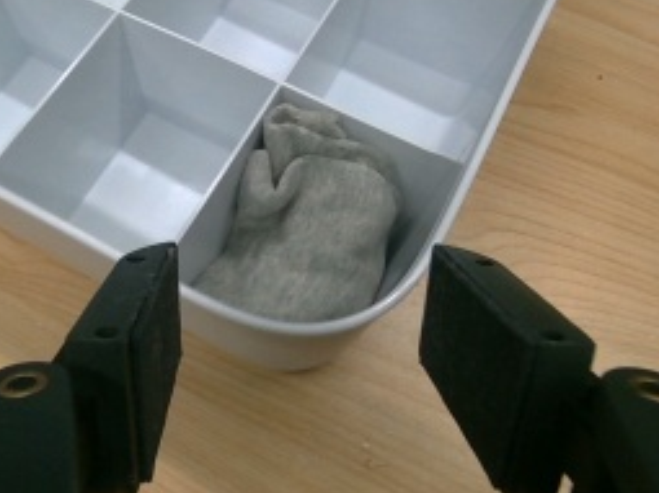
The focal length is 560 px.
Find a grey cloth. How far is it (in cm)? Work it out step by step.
Position in the image: (293, 272)
Endpoints: (239, 191), (384, 252)
Size in the image = sqrt((384 - 239)^2 + (252 - 191)^2) = 157 px
Actual size ≈ 5.1 cm
Distance = focal length * actual size / size in the image = 560 * 5.1 / 157 = 18.2 cm
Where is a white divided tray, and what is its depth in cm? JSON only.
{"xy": [63, 83], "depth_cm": 18.0}
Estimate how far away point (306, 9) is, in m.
0.254
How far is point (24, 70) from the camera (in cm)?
24.5
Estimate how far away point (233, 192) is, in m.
0.185
